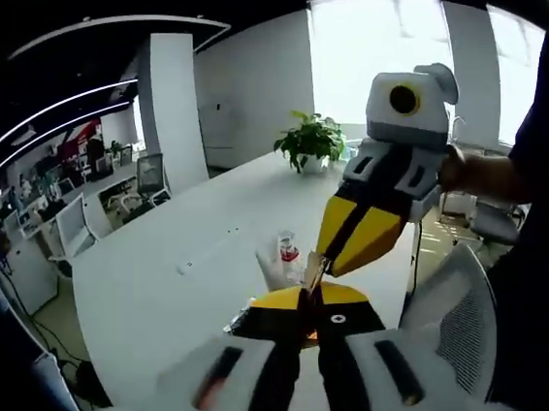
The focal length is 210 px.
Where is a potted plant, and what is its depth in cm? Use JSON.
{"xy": [312, 141], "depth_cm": 106.7}
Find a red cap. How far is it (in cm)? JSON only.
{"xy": [290, 254], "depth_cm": 40.5}
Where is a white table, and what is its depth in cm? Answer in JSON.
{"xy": [159, 278], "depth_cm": 48.0}
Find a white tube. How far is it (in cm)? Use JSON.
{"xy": [268, 268], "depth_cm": 35.7}
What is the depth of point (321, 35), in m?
2.08
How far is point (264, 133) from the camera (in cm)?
300.6
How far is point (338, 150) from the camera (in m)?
1.13
